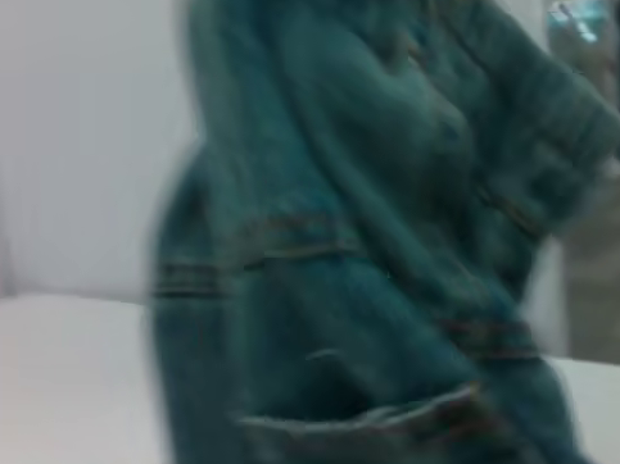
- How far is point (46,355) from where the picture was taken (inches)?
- roughly 31.3 in
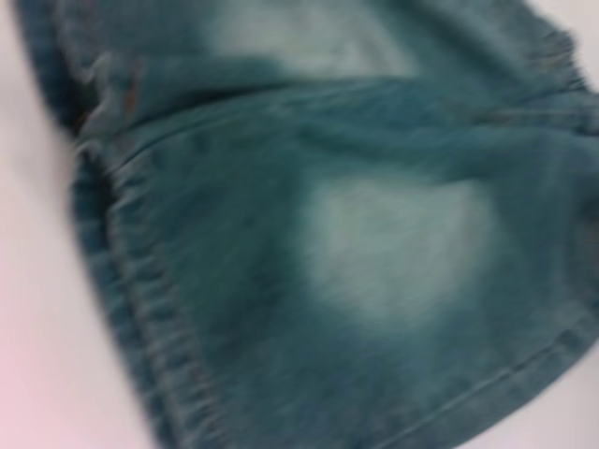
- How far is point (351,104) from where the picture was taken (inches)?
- roughly 12.9 in
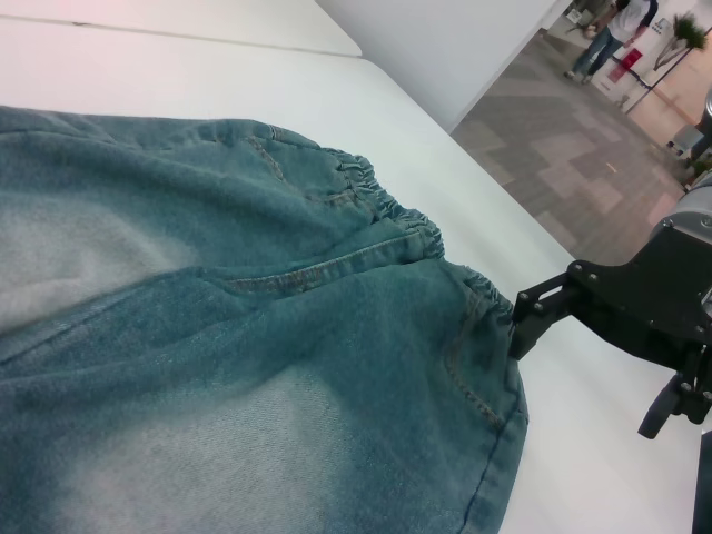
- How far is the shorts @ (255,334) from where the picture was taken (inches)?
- roughly 13.4 in
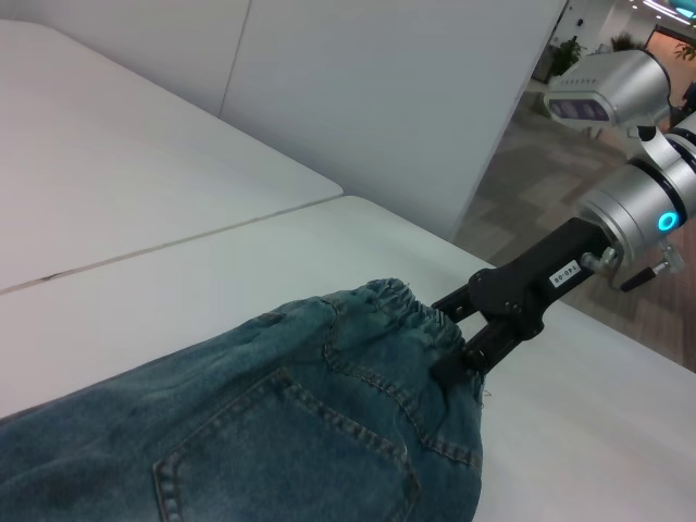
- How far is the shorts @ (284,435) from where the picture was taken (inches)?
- roughly 14.5 in
